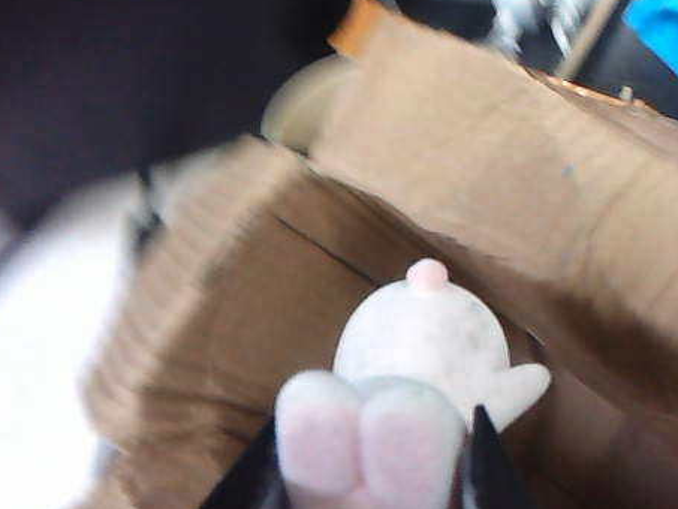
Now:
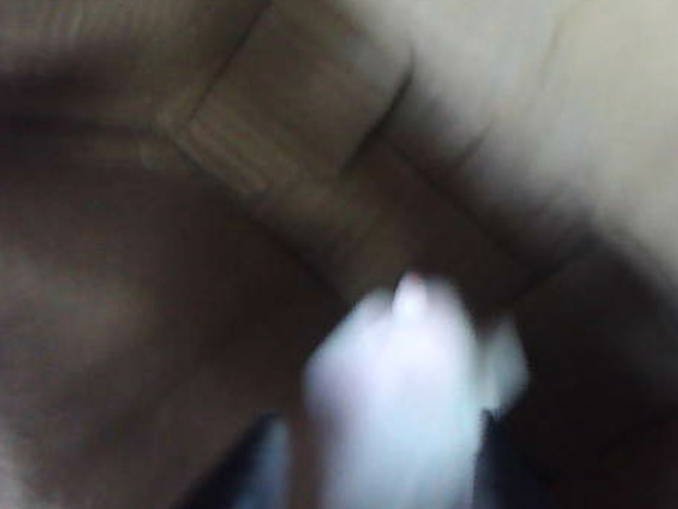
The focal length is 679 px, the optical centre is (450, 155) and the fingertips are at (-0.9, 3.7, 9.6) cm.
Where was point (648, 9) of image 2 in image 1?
[639, 212]
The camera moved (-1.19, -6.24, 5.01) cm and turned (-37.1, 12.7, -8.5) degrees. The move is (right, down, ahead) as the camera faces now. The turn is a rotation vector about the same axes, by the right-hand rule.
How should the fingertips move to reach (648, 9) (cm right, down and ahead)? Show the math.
In image 1: (639, 212)
Lens distortion: small
With the camera's turn undone = (639, 212) rotated by (37.1, -12.7, 8.5) degrees = (521, -245)
Disparity in y = -245 − 9 = -254 px
Pixels from centre = -245 − 155 = -400 px
Depth = (focal length × move down − pixels from centre × move ahead) ÷ disparity = (679 × (-6.24) − (-400) × 5.01) ÷ (-254) = (-4236.96 − (-2004)) ÷ (-254) = -2232.96 ÷ (-254) = 8.8 cm
Right of the camera = (x − centre x) × depth ÷ focal length = (648 − 450) × 8.8 ÷ 679 = 2.6 cm
Down from the camera = (y − centre y) × depth ÷ focal length = (9 − 155) × 8.8 ÷ 679 = -1.9 cm
Offset = (right, down, depth) − fingertips = (2.6, -1.9, 8.8) − (-0.9, 3.7, 9.6) = (3.5, -5.6, -0.8) cm
If I closed now, would that point be between the fingertips? no
